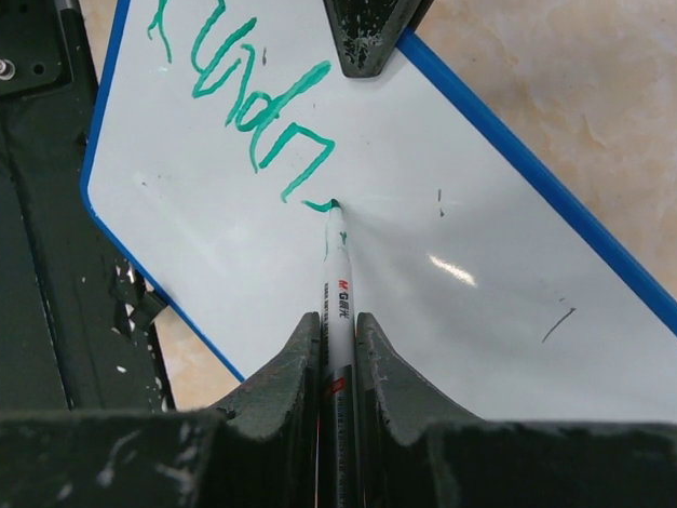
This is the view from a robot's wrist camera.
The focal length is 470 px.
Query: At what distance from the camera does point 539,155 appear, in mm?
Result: ~297mm
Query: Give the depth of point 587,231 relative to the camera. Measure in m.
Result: ~0.139m
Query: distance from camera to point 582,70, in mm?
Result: ~295mm
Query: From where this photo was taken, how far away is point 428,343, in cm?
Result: ~19.1cm
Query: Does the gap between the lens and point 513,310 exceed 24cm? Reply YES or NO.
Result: NO
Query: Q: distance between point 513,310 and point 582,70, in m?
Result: ~0.214m
